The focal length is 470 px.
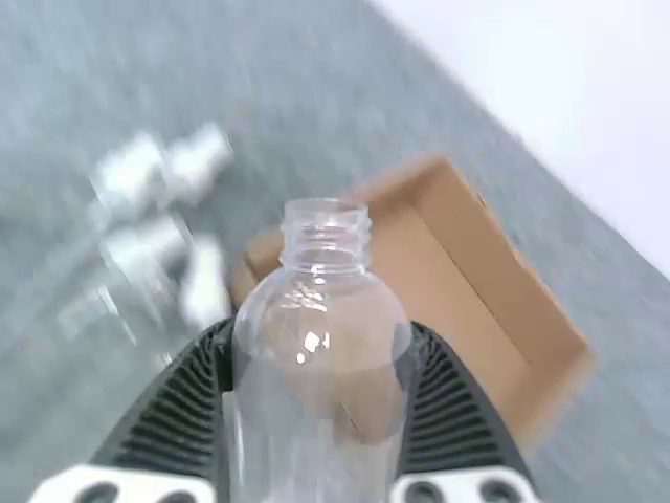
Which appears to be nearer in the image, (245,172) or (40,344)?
(40,344)

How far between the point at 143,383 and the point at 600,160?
1.321 ft

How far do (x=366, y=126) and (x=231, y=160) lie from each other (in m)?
0.115

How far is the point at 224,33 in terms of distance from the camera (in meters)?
0.339

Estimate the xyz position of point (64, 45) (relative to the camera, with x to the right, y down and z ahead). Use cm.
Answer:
(-16.9, -12.4, 28.4)

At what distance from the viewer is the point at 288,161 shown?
32.0 centimetres

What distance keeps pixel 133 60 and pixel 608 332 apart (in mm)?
400

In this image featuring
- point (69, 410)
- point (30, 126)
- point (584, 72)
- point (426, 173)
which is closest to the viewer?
point (69, 410)

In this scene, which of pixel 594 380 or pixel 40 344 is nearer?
pixel 40 344

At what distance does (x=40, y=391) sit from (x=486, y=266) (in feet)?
0.863

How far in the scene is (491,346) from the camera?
324 mm

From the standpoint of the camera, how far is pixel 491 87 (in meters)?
0.431

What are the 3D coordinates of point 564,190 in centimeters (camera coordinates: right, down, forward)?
(20.3, -5.7, 43.9)

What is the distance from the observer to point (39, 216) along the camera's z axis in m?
0.243

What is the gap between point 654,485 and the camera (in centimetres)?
32.8

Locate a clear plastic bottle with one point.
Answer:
[319,294]

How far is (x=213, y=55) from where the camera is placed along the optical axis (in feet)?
1.075

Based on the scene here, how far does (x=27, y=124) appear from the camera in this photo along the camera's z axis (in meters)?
0.258
